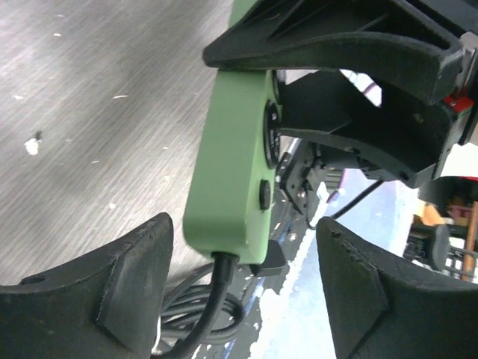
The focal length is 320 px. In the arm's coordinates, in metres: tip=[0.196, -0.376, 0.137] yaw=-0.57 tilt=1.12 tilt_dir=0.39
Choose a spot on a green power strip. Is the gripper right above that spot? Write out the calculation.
Green power strip: at (225, 220)
Spot straight below the gripper: (243, 220)
Gap right in the image ≈ -0.021 m
Gap up in the image ≈ 0.003 m
Image right, in the arm's axes = (cos(yaw), sin(yaw)) = (cos(-0.57), sin(-0.57)) = (0.842, -0.540)
Image up, in the arm's axes = (-sin(yaw), cos(yaw)) = (0.540, 0.842)
Move = gap right * image right + gap up * image up = -0.021 * (0.842, -0.540) + 0.003 * (0.540, 0.842) = (-0.016, 0.014) m
New position = tip + move = (0.196, -0.376) + (-0.016, 0.014) = (0.180, -0.362) m
Distance to move = sqrt((-0.016)^2 + 0.014^2) = 0.021 m
Lined up (within 0.02 m)? 0.021 >= 0.02, so no
